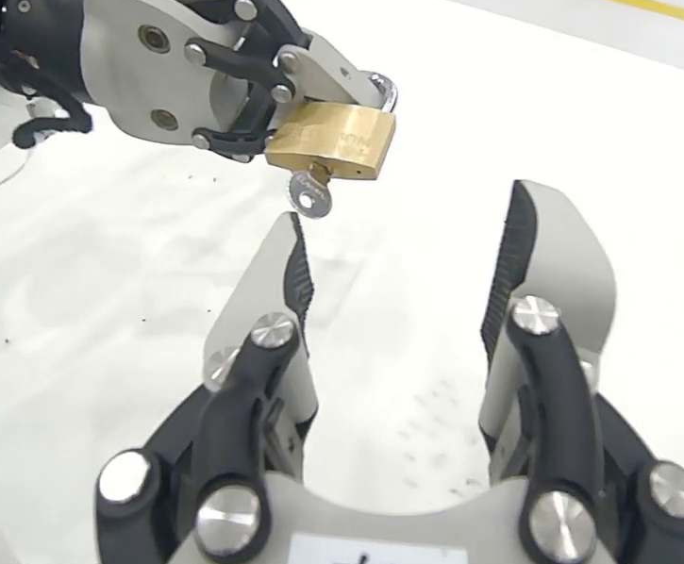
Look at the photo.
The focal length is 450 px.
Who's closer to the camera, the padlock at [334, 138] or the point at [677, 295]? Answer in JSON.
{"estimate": "padlock at [334, 138]"}

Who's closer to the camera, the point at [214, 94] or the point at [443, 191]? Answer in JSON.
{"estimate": "point at [214, 94]"}

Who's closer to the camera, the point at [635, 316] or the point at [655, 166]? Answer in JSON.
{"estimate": "point at [635, 316]"}

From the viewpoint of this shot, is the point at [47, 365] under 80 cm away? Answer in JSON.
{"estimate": true}

